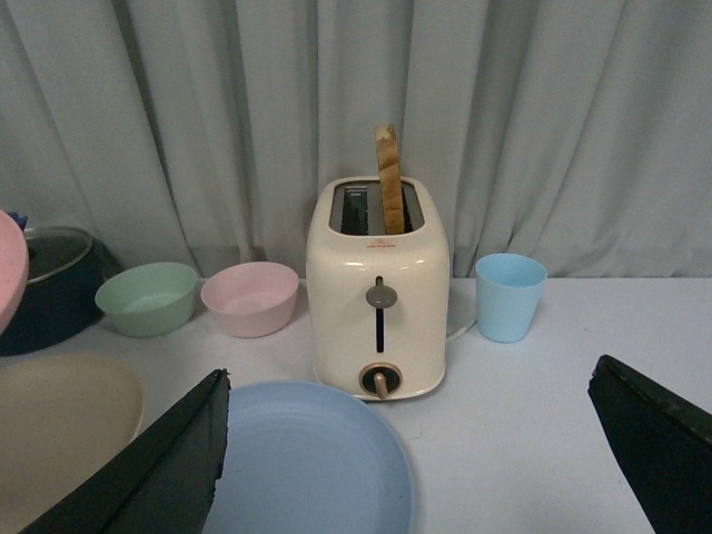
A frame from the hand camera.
Query: Is the toaster located at (378, 284) at a distance of more than 60cm from the gripper's fingertips, in a straight line? (Y/N)
Result: N
Query: How should the gripper move sideways to get away from the blue plate located at (306, 462): to the left or to the right?
Result: right
